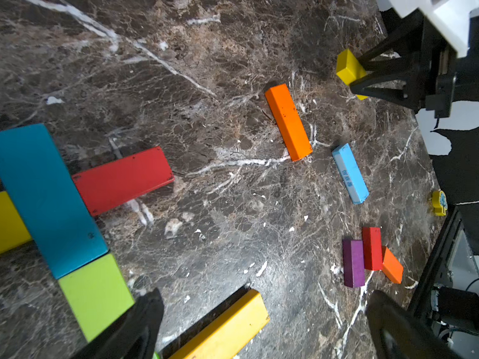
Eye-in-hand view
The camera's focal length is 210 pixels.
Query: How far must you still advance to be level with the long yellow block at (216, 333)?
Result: Estimated 4.1 cm.
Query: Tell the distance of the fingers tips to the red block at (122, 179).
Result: It measures 12.9 cm.
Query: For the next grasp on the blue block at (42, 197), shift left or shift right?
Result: Left, as far as I can tell.
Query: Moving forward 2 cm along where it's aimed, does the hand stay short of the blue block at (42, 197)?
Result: Yep.
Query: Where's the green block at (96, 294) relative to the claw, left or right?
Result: Left!
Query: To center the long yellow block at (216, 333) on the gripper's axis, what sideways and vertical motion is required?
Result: 3.7 cm left and 9.8 cm down in the tool frame.
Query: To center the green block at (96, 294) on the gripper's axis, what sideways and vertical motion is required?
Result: To line the gripper up with the green block at (96, 294) in its own frame, it should move 10.8 cm left and 3.7 cm down.
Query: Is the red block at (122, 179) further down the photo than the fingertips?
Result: Nope.
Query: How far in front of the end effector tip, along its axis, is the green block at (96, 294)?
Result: Something like 2.9 cm.
